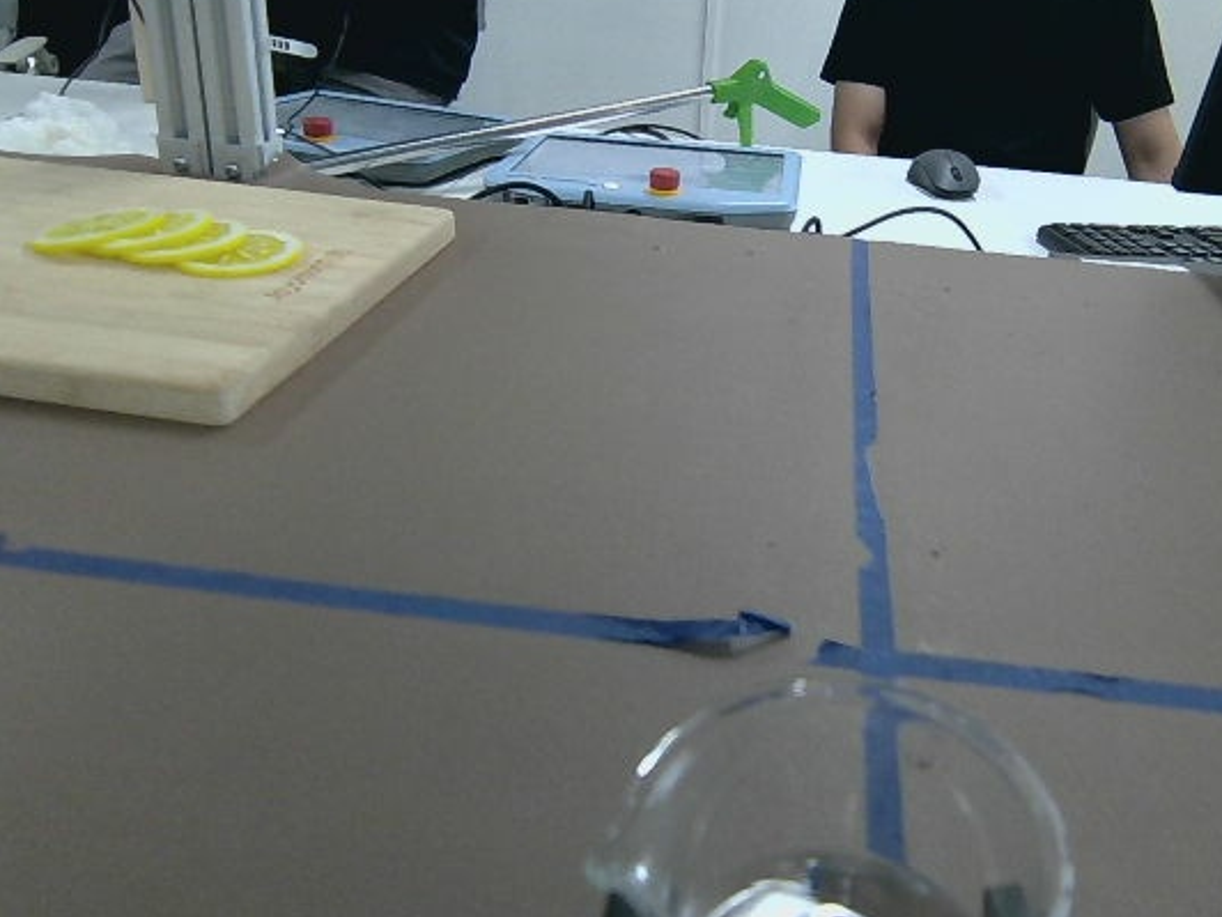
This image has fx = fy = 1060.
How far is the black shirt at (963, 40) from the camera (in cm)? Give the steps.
Actual size ≈ 49.5 cm
Edges: (835, 38), (1161, 45)
Size in the image = √((1161 - 835)² + (45 - 38)²) = 326 px
Distance from the camera = focal length × actual size / size in the image = 1060 × 49.5 / 326 = 161.0 cm
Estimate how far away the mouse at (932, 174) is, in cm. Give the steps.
Actual size ≈ 7.7 cm
Edges: (908, 174), (977, 174)
Size in the image = 977 - 908 = 69 px
Distance from the camera = focal length × actual size / size in the image = 1060 × 7.7 / 69 = 118.3 cm
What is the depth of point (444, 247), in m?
0.58
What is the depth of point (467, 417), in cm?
41.6
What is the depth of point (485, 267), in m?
0.57
